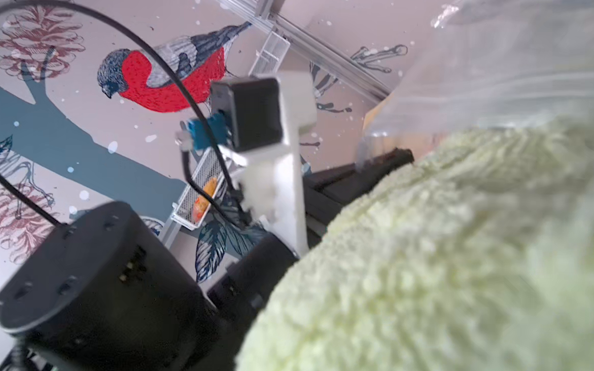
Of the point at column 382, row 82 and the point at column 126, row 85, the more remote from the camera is the point at column 382, row 82.
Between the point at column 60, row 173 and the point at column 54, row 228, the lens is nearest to the point at column 54, row 228.
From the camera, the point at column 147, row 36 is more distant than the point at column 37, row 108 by 10.9 centimetres.
